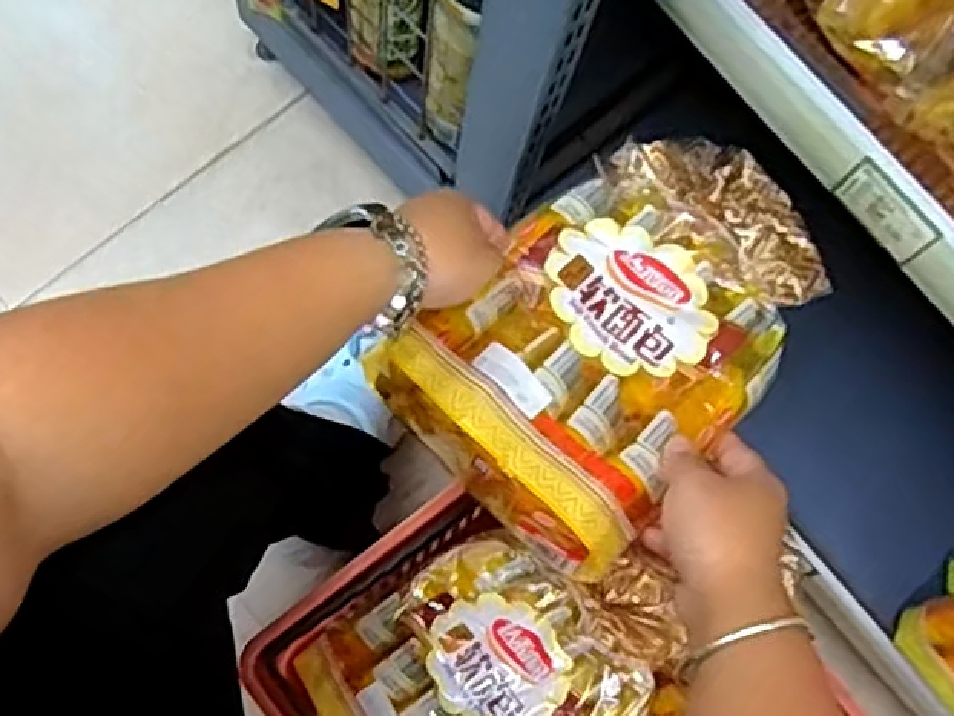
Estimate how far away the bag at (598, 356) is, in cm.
53.6
